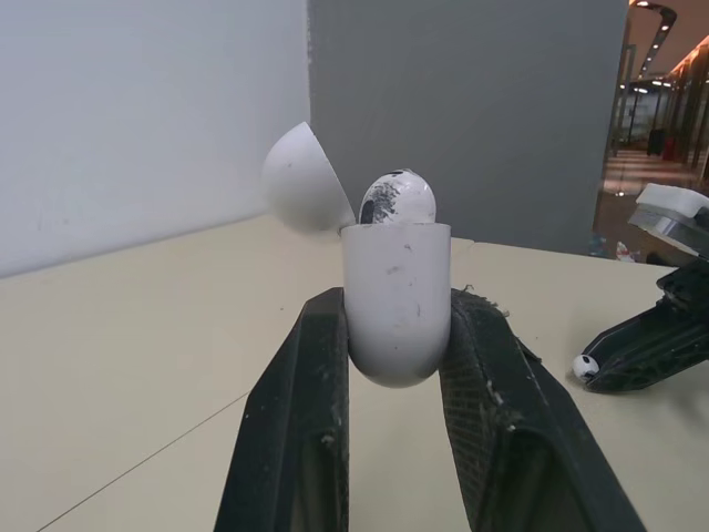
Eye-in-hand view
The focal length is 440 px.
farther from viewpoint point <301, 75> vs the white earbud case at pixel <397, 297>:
point <301, 75>
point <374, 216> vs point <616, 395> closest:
point <374, 216>
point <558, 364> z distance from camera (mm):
292
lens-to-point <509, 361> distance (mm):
67
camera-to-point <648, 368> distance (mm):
256
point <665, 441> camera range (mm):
221
